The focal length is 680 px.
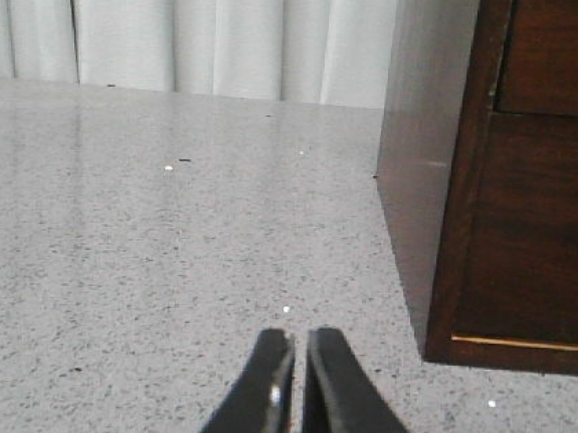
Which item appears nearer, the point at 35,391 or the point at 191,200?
the point at 35,391

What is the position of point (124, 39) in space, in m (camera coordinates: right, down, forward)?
(-0.193, -0.209, 0.794)

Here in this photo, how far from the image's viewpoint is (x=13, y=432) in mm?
265

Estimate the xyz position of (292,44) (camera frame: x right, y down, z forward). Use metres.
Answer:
(0.004, -0.208, 0.810)

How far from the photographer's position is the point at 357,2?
2.530 ft

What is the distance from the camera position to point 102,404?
28.1 centimetres

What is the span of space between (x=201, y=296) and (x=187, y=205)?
132 millimetres

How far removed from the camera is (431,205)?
31.8cm

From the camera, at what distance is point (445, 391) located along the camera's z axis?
297 millimetres

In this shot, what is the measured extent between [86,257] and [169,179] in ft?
0.480

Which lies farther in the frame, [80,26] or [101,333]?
[80,26]

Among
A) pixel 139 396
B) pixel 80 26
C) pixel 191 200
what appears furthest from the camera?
pixel 80 26

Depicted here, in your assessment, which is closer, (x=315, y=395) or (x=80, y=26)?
(x=315, y=395)

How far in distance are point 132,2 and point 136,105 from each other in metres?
0.131

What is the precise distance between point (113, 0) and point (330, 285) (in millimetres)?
537

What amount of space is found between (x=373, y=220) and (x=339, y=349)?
0.375m

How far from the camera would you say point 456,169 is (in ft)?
0.924

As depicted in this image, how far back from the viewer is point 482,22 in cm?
25.2

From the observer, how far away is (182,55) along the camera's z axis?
81.2 centimetres

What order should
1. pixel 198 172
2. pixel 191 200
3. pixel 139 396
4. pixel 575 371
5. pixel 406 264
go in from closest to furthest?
1. pixel 139 396
2. pixel 575 371
3. pixel 406 264
4. pixel 191 200
5. pixel 198 172

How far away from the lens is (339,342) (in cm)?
10.6

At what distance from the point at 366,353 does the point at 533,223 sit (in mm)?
97

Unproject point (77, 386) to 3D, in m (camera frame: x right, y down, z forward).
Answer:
(-0.088, 0.071, 0.290)
